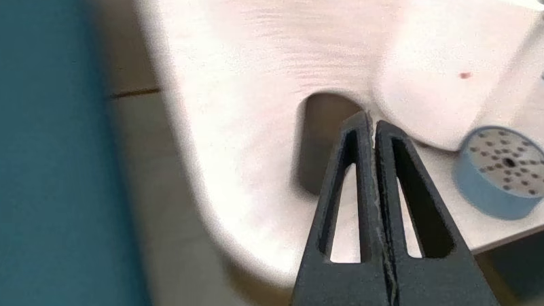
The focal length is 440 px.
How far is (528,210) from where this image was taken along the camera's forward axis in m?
0.524

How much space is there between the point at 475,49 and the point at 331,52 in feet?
0.968

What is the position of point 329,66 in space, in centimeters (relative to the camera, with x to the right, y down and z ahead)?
(9.6, -14.1, 71.6)

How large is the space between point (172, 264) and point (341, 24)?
0.786 m

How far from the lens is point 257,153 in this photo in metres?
0.570

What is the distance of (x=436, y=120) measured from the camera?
22.73 inches

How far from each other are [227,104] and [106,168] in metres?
0.378

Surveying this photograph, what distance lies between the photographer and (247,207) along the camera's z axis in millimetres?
516

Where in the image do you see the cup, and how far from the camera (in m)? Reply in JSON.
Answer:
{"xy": [318, 142], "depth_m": 0.469}

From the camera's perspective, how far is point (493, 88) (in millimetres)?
516

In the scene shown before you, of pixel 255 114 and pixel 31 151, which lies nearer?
pixel 255 114

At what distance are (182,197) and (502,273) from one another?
957 mm

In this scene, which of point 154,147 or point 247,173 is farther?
point 154,147

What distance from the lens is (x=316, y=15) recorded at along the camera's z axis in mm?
826

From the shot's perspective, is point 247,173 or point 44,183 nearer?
point 247,173

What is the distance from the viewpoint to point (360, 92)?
679mm

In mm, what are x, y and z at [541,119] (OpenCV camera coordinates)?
(463, -58, 701)

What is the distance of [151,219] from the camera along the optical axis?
131.8 centimetres
